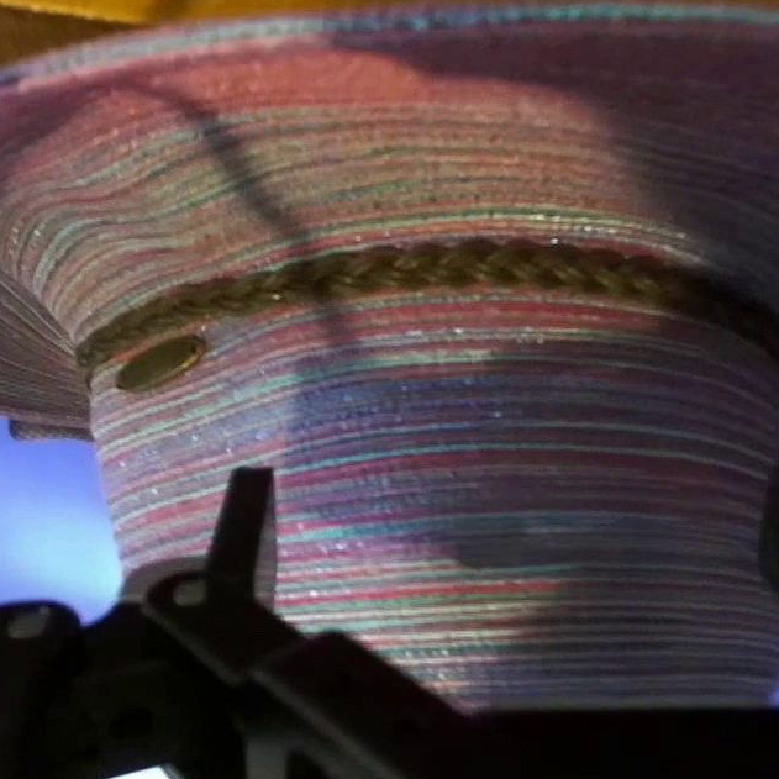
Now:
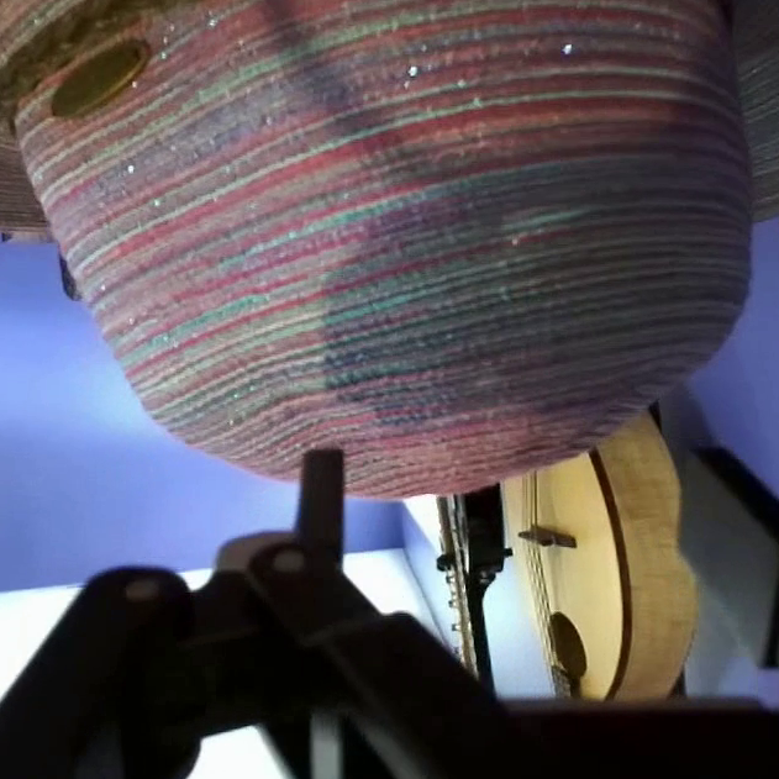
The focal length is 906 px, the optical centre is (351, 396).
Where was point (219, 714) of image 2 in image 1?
on the gripper
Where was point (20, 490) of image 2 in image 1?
out of view
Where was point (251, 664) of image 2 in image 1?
on the gripper
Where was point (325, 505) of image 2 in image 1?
on the gripper
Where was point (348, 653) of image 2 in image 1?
on the gripper
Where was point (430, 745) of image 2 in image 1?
on the gripper
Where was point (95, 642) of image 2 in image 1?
on the gripper
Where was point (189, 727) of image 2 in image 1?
on the gripper
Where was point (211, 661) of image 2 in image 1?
on the gripper
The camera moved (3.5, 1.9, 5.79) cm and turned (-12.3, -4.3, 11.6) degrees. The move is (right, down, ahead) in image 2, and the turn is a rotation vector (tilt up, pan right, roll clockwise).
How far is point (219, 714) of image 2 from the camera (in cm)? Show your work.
Same point in image 1: it moves with the camera, so can't triangulate
Depth ≈ 11.7 cm
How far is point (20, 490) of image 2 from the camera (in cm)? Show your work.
Same point in image 1: out of view, so can't triangulate
Depth ≈ 481.0 cm
